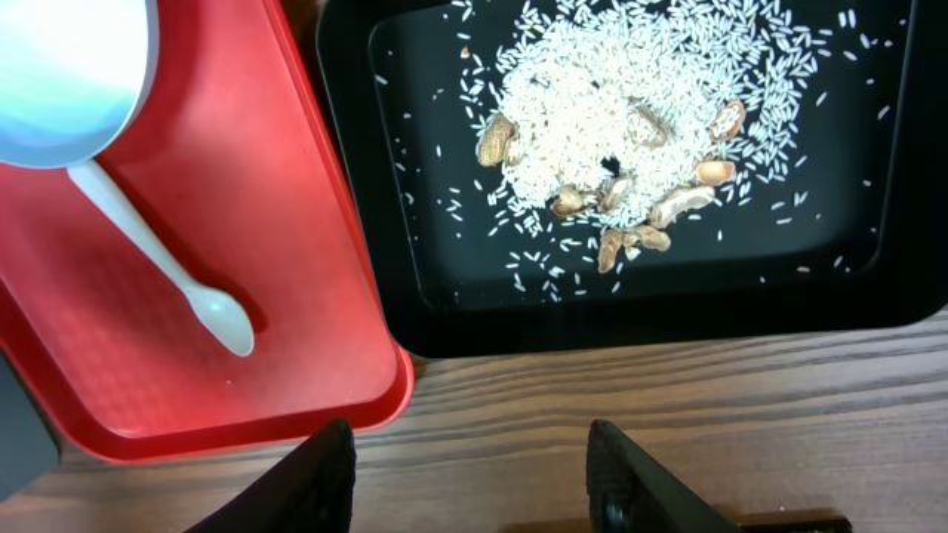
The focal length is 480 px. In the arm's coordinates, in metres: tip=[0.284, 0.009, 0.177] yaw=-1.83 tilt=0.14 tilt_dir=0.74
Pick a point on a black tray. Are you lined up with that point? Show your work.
Black tray: at (692, 296)
Spot straight below the gripper: (511, 215)
Offset right in the image ≈ 0.101 m
Offset up in the image ≈ -0.041 m
Image right, in the arm's axes = (cos(yaw), sin(yaw)) = (cos(-1.83), sin(-1.83)) = (-0.256, -0.967)
Image up, in the arm's axes = (-sin(yaw), cos(yaw)) = (0.967, -0.256)
Move = offset right · image right + offset up · image up = 0.101 · (-0.256, -0.967) + (-0.041) · (0.967, -0.256) = (-0.066, -0.087) m
Goal = tip + move = (0.284, 0.009) + (-0.066, -0.087) = (0.218, -0.078) m
Length of the move = √((-0.066)² + (-0.087)²) = 0.109 m
Lined up (within 0.02 m)? 0.109 ≥ 0.02, so no
